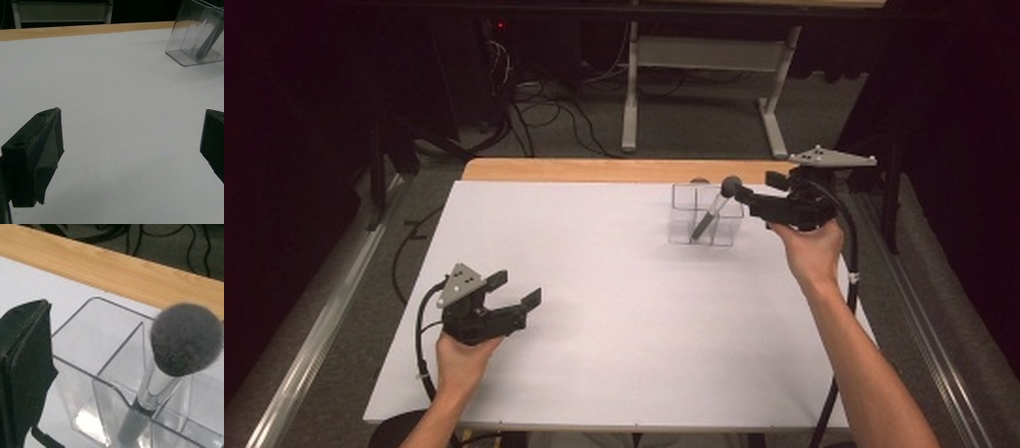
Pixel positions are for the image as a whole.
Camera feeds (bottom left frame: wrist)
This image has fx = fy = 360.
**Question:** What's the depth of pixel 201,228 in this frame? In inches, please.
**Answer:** 69.3in

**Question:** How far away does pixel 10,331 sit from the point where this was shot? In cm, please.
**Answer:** 8.5cm

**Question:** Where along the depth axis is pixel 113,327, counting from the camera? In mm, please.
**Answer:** 271mm

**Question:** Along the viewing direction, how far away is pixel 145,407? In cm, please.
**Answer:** 22.4cm

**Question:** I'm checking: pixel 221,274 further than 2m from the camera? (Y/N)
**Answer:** N

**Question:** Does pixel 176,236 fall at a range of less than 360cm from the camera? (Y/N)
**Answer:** Y

